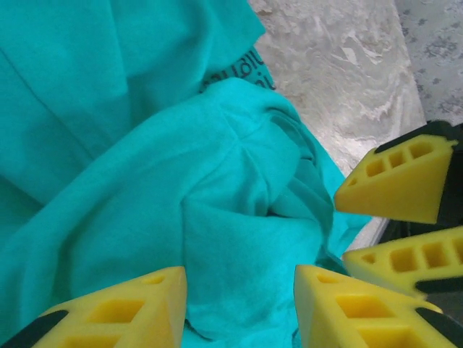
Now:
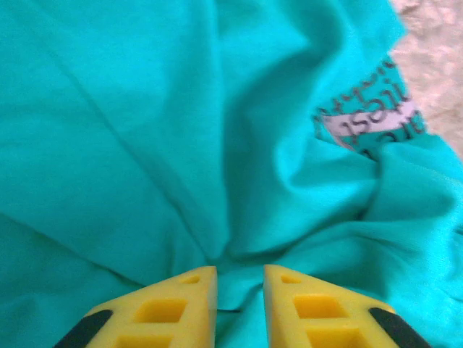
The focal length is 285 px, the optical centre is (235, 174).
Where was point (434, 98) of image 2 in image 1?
[284, 84]
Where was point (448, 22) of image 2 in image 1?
[295, 32]
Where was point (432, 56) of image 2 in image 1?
[283, 53]
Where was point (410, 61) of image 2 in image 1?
[265, 50]
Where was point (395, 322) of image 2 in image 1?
on the gripper
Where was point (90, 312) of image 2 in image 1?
on the gripper
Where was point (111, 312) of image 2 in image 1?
on the gripper
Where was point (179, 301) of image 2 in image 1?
on the gripper
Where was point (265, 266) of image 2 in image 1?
on the gripper
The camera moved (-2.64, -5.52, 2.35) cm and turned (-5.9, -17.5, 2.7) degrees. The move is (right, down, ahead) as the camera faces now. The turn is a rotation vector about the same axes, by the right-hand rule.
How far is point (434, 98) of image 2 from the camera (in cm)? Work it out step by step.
Match in image 1: (284, 84)
Lens distortion: small
With the camera's turn undone = (284, 84) rotated by (5.9, 17.5, -2.7) degrees = (380, 33)
Parallax in y = 33 - 98 = -65 px
Pixels from centre = 33 - 174 = -141 px
Depth = (focal length * move down - pixels from centre * move ahead) / parallax = (285 * (-5.52) - (-141) * 2.35) / (-65) = (-1573.2 - (-331.35)) / (-65) = -1241.85 / (-65) = 19.1 cm
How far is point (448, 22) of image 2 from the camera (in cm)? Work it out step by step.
Match in image 1: (295, 32)
Lens distortion: small
With the camera's turn undone = (295, 32) rotated by (5.9, 17.5, -2.7) degrees = (394, -33)
Parallax in y = -33 - 22 = -55 px
Pixels from centre = -33 - 174 = -207 px
Depth = (focal length * move down - pixels from centre * move ahead) / parallax = (285 * (-5.52) - (-207) * 2.35) / (-55) = (-1573.2 - (-486.45)) / (-55) = -1086.75 / (-55) = 19.8 cm
